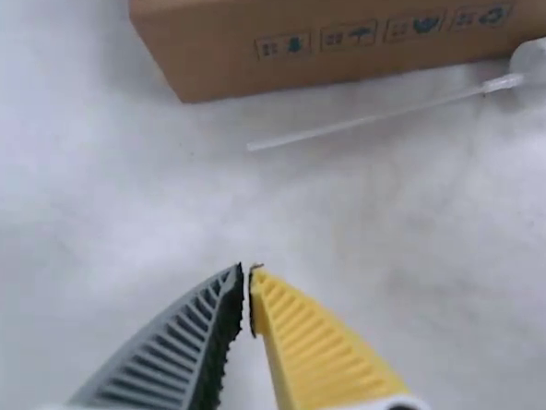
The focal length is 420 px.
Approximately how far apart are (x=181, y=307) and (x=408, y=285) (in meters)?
0.113

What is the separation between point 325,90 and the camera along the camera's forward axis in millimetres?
216

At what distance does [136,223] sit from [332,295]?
4.05 inches

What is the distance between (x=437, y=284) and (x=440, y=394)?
0.147 feet

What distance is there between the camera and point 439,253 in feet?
0.615

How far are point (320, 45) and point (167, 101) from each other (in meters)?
0.093

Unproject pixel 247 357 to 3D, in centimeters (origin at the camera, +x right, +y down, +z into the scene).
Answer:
(-1.1, 6.7, 18.1)

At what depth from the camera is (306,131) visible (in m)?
0.211

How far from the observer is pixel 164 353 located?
0.302ft

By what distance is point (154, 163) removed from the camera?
0.218 meters

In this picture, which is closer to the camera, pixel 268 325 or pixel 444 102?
pixel 268 325

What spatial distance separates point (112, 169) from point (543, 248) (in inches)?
8.28

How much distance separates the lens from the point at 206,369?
0.305ft

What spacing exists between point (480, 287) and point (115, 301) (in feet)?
0.545

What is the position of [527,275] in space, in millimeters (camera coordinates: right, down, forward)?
(110, 31, 180)

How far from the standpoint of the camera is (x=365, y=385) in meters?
0.086

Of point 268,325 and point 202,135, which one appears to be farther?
point 202,135

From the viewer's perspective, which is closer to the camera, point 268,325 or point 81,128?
point 268,325

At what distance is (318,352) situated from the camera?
97 mm

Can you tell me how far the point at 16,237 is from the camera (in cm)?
21.6

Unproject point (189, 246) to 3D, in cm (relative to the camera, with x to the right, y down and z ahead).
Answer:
(-4.1, 2.0, 20.2)
